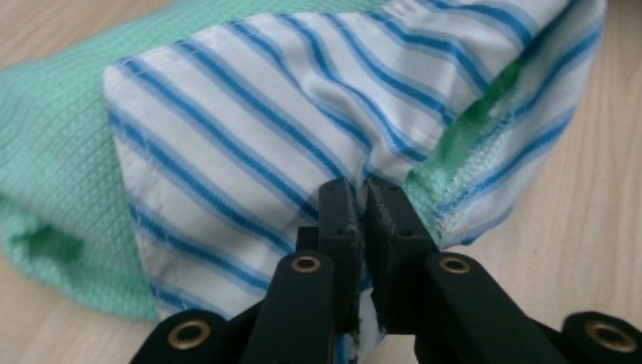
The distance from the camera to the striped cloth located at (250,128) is 8.2 centimetres.
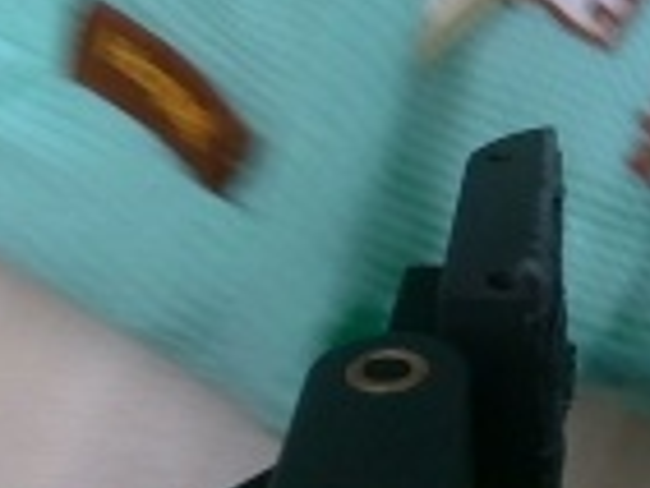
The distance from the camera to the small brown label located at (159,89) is 14.1 centimetres.
